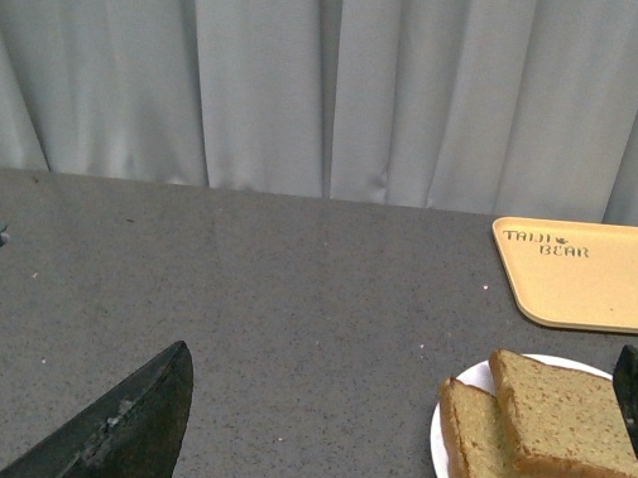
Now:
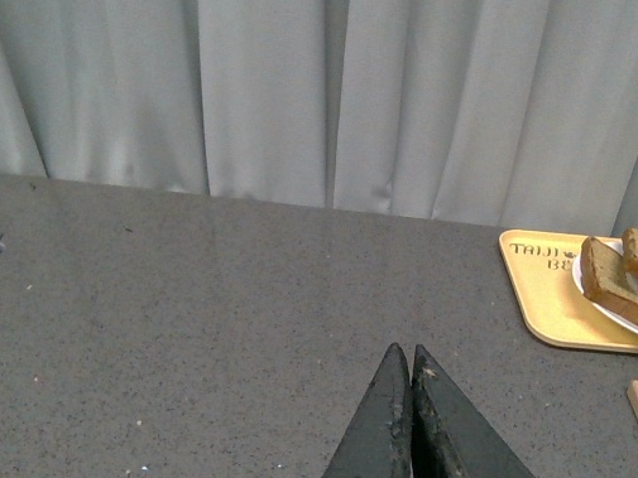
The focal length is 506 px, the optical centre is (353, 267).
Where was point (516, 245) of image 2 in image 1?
[509, 232]
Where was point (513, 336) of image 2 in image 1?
[505, 317]
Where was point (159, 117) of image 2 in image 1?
[159, 111]
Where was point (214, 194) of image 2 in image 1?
[213, 186]
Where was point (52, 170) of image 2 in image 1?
[54, 164]
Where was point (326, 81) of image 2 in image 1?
[322, 73]
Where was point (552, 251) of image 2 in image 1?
[544, 237]
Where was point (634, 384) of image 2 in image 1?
hidden
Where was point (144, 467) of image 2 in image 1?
hidden
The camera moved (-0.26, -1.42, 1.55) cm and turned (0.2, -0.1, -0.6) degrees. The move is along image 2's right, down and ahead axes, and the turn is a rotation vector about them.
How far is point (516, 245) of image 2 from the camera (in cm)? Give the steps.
In image 1: (509, 232)
Lens distortion: small
With the camera's turn undone = (509, 232) rotated by (-0.2, 0.1, 0.6) degrees = (510, 235)
Disparity in y = 235 - 245 = -10 px
Pixels from centre = 235 - 267 = -32 px
Depth = (focal length * move down - pixels from centre * move ahead) / disparity = (506 * (-1.42) - (-32) * 1.55) / (-10) = (-718.52 - (-49.6)) / (-10) = -668.92 / (-10) = 66.9 cm
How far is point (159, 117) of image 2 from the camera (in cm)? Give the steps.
In image 1: (159, 111)
Lens distortion: small
With the camera's turn undone = (159, 111) rotated by (-0.2, 0.1, 0.6) degrees = (162, 111)
Disparity in y = 111 - 117 = -6 px, too small to triangulate
Estimated depth ≈ 69.6 cm
